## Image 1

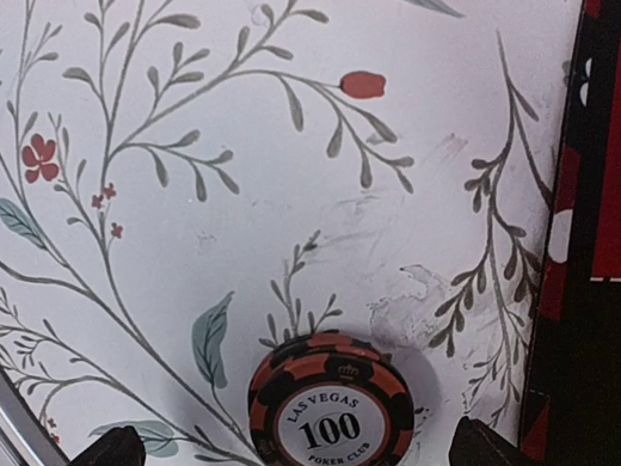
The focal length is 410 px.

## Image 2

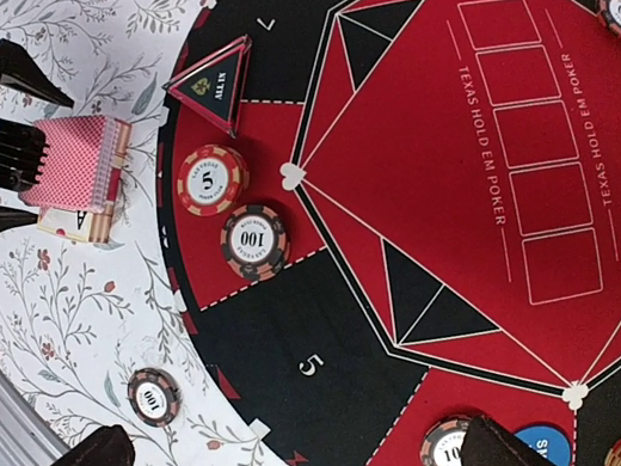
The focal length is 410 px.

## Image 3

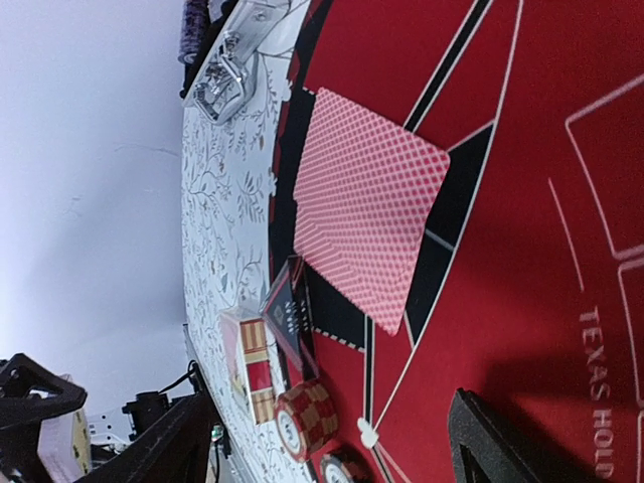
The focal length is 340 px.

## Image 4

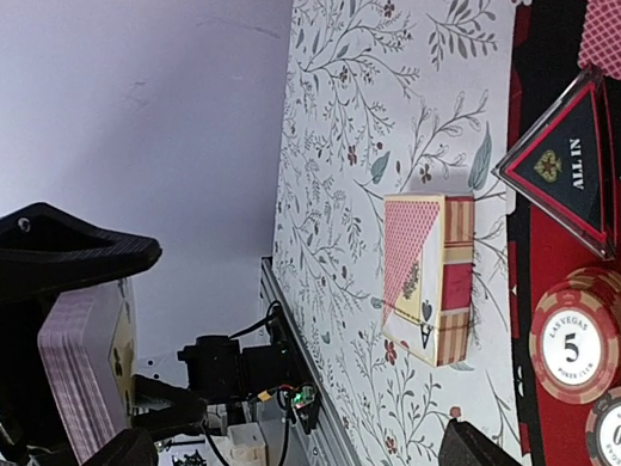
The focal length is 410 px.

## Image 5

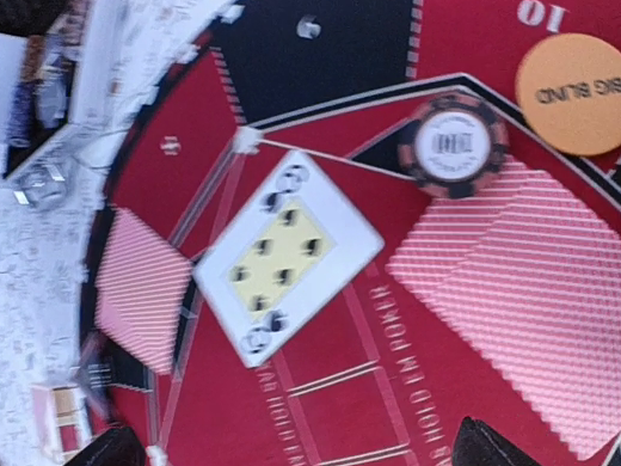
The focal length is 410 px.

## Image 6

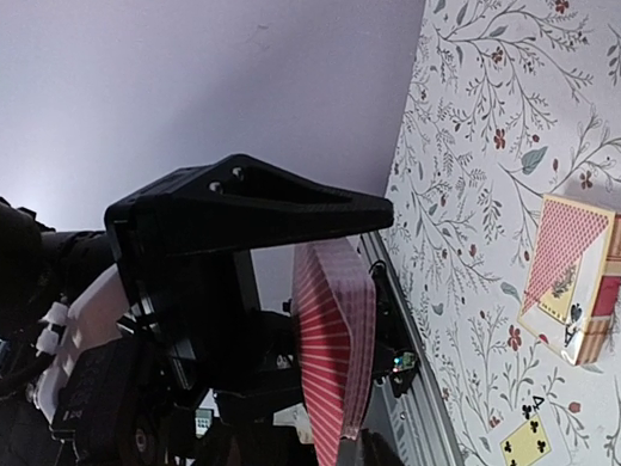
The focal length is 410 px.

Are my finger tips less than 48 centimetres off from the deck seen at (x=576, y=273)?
yes
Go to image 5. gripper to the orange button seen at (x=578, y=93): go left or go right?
right
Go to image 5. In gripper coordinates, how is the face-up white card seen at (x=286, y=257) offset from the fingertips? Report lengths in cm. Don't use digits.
left: zero centimetres, up: zero centimetres, forward: ten centimetres
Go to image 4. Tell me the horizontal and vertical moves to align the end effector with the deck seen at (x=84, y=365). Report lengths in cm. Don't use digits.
left: five centimetres, up: two centimetres
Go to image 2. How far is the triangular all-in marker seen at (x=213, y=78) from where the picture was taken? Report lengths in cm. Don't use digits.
twenty-five centimetres
